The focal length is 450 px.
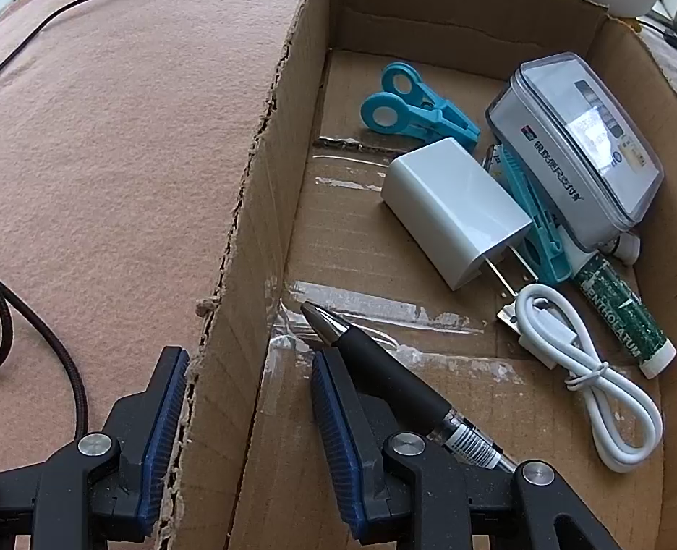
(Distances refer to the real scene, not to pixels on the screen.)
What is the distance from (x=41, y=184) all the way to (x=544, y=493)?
20.9 cm

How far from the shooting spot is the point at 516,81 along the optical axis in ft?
0.462

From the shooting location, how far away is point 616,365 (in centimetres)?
14.7

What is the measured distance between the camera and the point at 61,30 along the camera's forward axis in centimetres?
22.7

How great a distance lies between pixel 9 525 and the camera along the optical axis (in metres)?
0.055

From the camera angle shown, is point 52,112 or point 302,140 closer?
point 302,140

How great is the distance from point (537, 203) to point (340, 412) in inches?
4.38

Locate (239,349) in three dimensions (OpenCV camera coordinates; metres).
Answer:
(-0.022, 0.017, 0.097)

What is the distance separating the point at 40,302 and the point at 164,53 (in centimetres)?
15.9

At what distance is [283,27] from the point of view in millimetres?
237

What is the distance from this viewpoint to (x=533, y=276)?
0.157 m

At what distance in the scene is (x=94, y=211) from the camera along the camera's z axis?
0.519 ft

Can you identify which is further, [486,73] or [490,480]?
[486,73]

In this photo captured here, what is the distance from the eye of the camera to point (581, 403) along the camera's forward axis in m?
0.137

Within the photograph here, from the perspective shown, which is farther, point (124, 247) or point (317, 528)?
point (124, 247)

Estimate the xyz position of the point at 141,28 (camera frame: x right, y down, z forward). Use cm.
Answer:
(-11.9, -15.6, 22.9)

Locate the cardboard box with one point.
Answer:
(240, 211)

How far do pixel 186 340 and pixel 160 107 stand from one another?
121 mm
